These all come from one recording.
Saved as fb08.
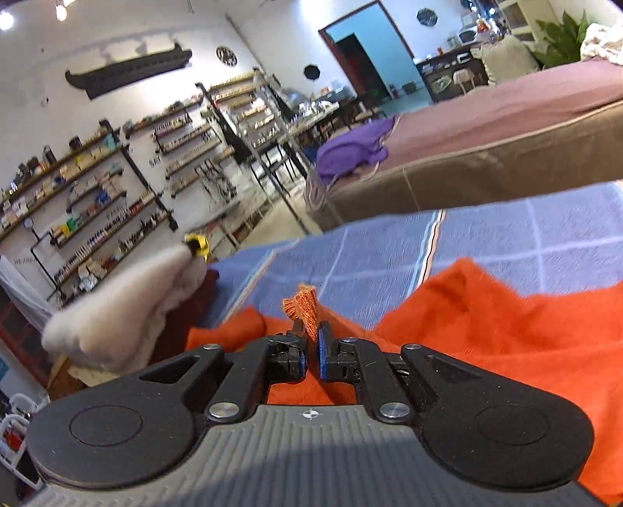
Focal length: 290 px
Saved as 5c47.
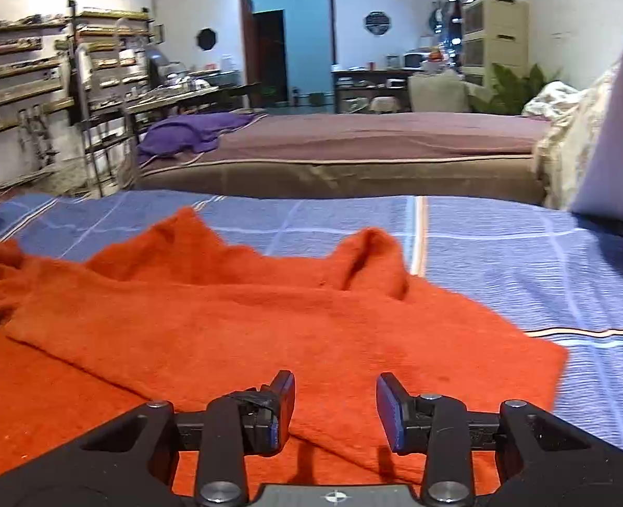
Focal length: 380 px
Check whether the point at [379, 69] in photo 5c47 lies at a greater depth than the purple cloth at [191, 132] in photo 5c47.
Yes
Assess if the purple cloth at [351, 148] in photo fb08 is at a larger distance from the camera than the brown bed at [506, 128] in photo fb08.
Yes
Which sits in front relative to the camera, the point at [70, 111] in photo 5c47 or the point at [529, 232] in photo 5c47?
I'd say the point at [529, 232] in photo 5c47.
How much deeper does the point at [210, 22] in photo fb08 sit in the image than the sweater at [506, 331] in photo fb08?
About 127.2 inches.
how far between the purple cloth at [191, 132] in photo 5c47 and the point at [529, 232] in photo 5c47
My estimate is 36.1 inches.
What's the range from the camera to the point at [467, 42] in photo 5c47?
It's about 93.0 inches away.
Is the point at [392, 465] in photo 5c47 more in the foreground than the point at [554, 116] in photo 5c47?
Yes
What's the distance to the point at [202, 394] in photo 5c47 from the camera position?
It's roughly 9.4 inches from the lens.
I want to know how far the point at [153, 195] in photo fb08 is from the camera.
I'd estimate 95.1 inches.
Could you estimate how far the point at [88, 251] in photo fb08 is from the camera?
73.5 inches, roughly.
